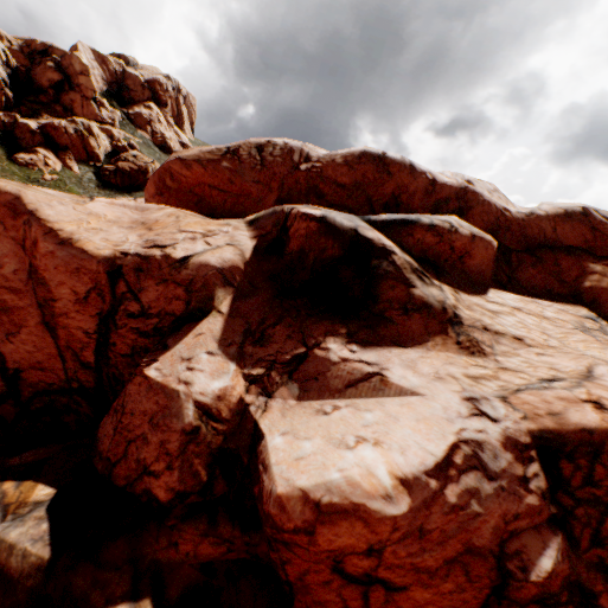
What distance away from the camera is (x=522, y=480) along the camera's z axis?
9403mm

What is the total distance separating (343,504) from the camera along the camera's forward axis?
817 cm

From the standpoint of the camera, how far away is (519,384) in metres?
12.2

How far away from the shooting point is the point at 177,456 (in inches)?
407

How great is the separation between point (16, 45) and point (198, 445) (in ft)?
262

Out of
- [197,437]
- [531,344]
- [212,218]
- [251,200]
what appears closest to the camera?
[197,437]

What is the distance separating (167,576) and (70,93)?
74263mm

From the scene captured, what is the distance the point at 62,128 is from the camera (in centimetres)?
5392

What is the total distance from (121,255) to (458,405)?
44.8 ft

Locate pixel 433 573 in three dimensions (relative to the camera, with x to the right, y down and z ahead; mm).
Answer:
(2934, 6167, 8441)

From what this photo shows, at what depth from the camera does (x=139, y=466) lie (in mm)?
10649

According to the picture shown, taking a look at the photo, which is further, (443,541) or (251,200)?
(251,200)

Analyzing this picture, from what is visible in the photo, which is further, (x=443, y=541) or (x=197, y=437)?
(x=197, y=437)

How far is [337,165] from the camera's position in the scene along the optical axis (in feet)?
74.6

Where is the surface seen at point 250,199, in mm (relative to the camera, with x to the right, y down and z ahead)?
(-3360, -6305, 23694)

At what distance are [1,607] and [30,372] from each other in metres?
9.84

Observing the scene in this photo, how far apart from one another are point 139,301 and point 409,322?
35.5ft

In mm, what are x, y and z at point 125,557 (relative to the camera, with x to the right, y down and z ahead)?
(-4795, 6801, 9289)

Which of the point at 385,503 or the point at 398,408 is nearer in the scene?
the point at 385,503

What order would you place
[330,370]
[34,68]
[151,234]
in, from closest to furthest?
[330,370] → [151,234] → [34,68]

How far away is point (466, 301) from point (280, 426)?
10229 mm

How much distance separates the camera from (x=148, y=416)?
11099 millimetres

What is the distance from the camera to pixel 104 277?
14893 mm
